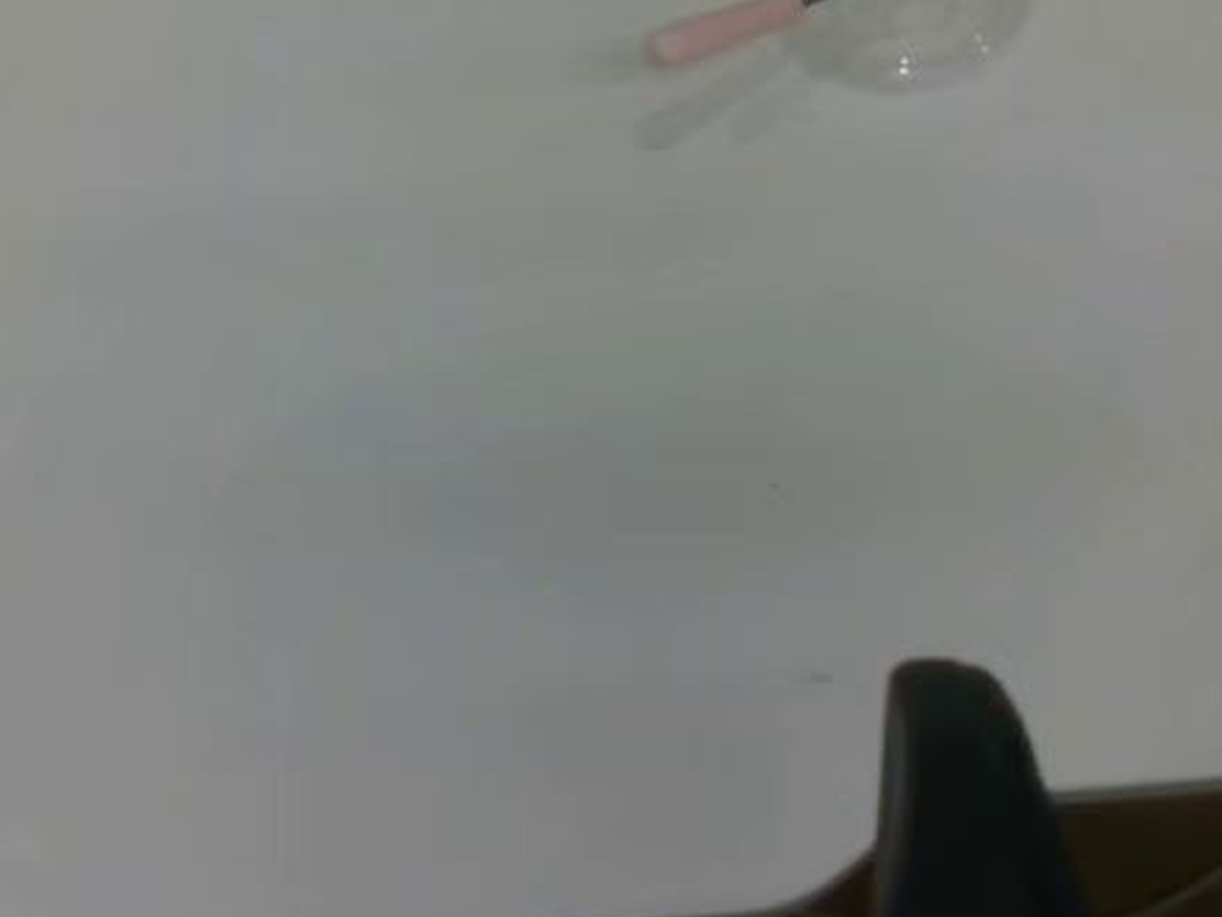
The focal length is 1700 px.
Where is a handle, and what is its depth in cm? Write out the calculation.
Location: (687, 40)
Edge pixels: (648, 54), (804, 2)
Size in the image = √((804 − 648)² + (54 − 2)²) = 164 px
True size ≈ 5.6 cm
Depth = focal length × true size ÷ size in the image = 1700 × 5.6 ÷ 164 = 58.0 cm
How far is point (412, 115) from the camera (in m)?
0.561
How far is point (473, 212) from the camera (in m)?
0.544
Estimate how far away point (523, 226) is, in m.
0.541
